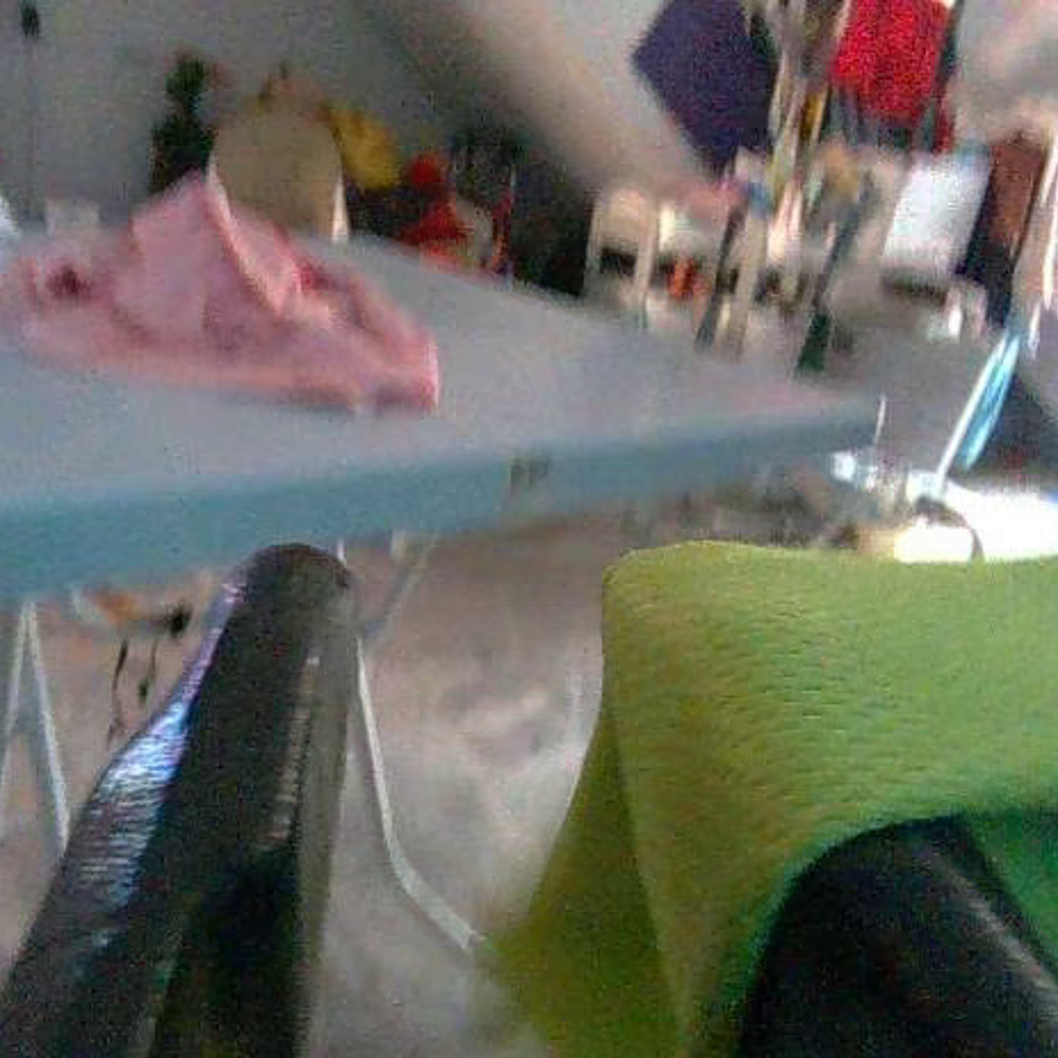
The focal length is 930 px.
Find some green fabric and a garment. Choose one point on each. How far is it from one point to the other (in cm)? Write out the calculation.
Green fabric: at (801, 701), depth ≈ 6.9 cm
Garment: at (199, 295), depth ≈ 52.2 cm
Difference across the image ≈ 22.0 cm
Depth difference = 52.2 - 6.9 = 45.3 cm
Straight-line distance = √(difference across the image² + depth difference²) = √(22.0² + 45.3²) = 50.4 cm
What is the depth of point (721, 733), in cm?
7.0
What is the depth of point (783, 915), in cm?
6.1
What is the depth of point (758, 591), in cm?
8.4
